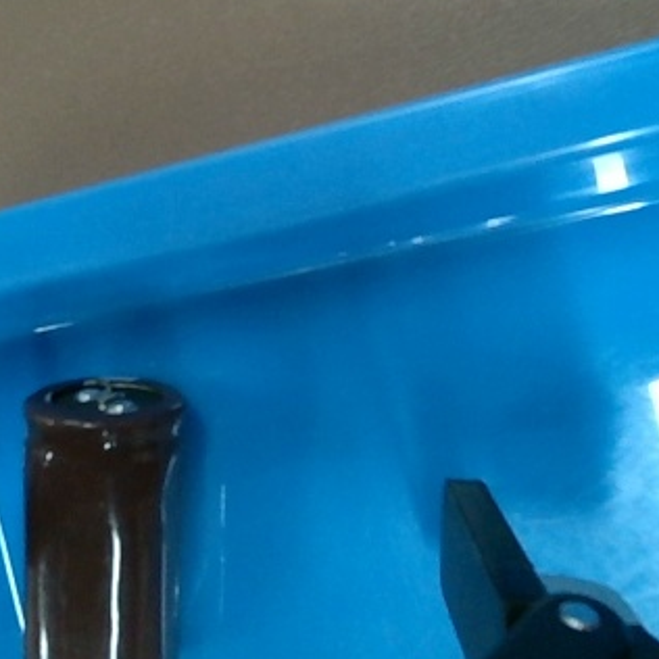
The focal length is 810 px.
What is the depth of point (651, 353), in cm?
14.0
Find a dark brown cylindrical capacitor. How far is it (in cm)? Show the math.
Pixel: (103, 434)
Opposite edges: (28, 544), (169, 544)
Span in the image = 169 - 28 = 141 px
Physical span ≈ 2.5 cm
Depth = focal length * physical span / span in the image = 810 * 2.5 / 141 = 14.4 cm
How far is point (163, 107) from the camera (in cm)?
16.2
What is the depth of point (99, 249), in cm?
13.2
